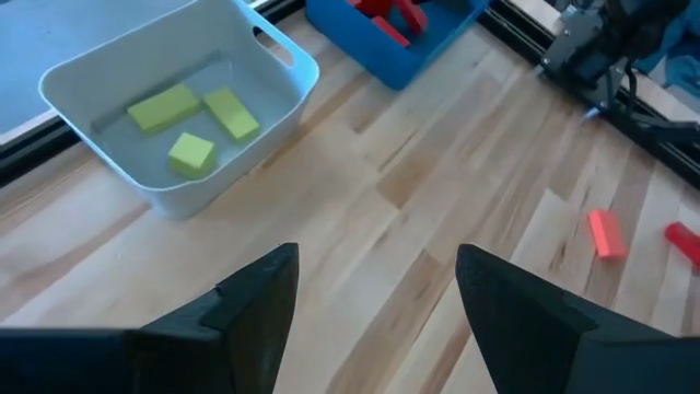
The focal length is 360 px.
Prompt: To give the yellow-green block near (164,109) more sideways clearance from the orange block near (610,247), which way should the yellow-green block near (164,109) be slid in the image, right or left?
Response: left

Prompt: Sweeping your gaze down the frame from its upper edge, which would you notice first, the yellow-green block near (164,109) or the orange block near (610,247)?
Response: the yellow-green block

Prompt: If I add a logo on one half, which half keeps it off the orange block near (610,247), right or left?
Response: left

Prompt: In a selfie-style mirrored version of this photo, is the yellow-green cube near (193,152) on the left side?
Response: no

Prompt: In an image editor, if I drag the gripper horizontally until it overlaps the yellow-green block near (164,109), which direction, left or right, do I drag?
Response: left

Prompt: If the photo is revealed on screen with a downward wipe, which of the yellow-green block near (164,109) or the orange block near (610,247) shows up first?
Response: the yellow-green block

